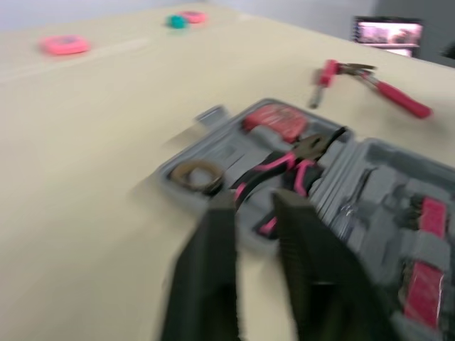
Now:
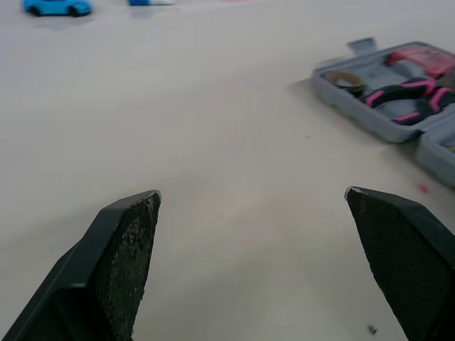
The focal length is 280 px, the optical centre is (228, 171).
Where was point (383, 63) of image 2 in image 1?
[241, 129]
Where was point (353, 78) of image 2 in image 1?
[209, 165]
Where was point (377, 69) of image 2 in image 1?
[235, 140]
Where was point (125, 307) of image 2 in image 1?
on the gripper
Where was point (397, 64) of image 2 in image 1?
[254, 132]
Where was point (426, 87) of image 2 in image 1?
[286, 163]
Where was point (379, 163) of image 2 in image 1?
[258, 303]
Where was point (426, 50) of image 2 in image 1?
[278, 110]
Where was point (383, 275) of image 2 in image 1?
on the gripper
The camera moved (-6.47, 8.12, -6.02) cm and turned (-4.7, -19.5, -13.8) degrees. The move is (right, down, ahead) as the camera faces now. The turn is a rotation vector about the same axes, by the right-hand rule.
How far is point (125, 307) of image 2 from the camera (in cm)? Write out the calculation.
In image 1: it moves with the camera, so can't triangulate
Depth by eye ≈ 6.7 cm
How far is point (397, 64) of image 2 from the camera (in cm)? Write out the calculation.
In image 1: (254, 132)
Lens distortion: small
With the camera's turn undone = (254, 132) rotated by (4.7, 19.5, 13.8) degrees = (371, 124)
Parallax in y = 124 − 64 = 60 px
Pixels from centre = 124 − 171 = -47 px
Depth = (focal length × move down − pixels from centre × move ahead) ÷ parallax = (280 × 8.12 − (-47) × (-6.02)) ÷ 60 = (2273.6 − 282.94) ÷ 60 = 1990.66 ÷ 60 = 33.2 cm
